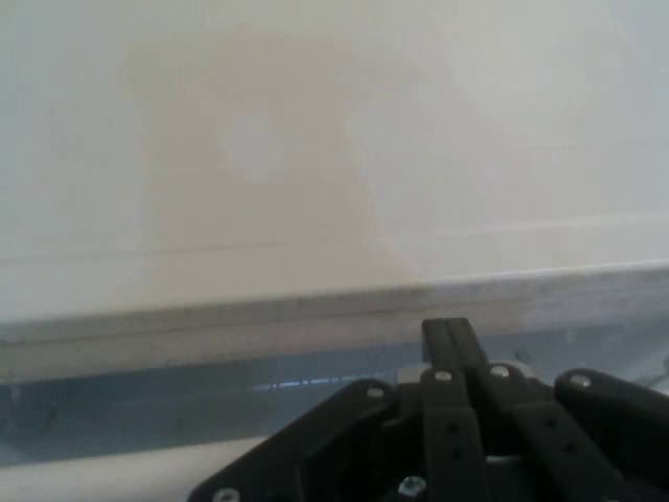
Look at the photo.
<question>Estimate the distance that separates the surface at [271, 76] and the surface at [413, 261].
a: 3.1 centimetres
b: 9.8 centimetres
c: 17.6 centimetres
d: 5.5 centimetres</question>
<answer>b</answer>
<question>camera to the surface at [608, 120] distance pls
a: 14.7 centimetres
b: 26.3 centimetres</question>
<answer>b</answer>
<question>Any idea how far the surface at [608, 120] is from the surface at [400, 204]?
a: 17.5 centimetres
b: 10.0 centimetres</question>
<answer>b</answer>
